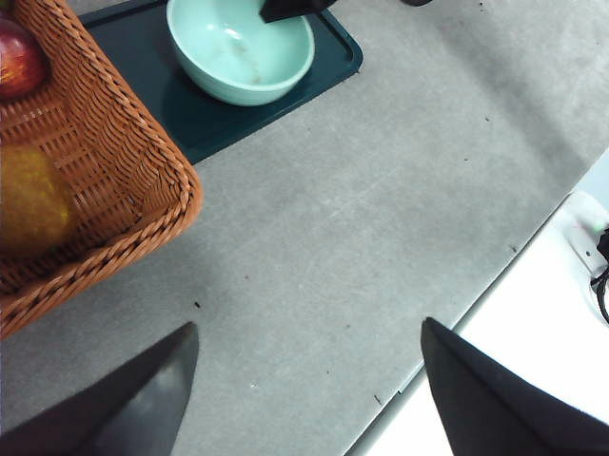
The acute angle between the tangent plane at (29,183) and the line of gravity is 64 deg.
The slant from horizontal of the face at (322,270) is 0 deg.
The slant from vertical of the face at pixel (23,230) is 52 deg.
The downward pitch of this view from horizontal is 61 deg.
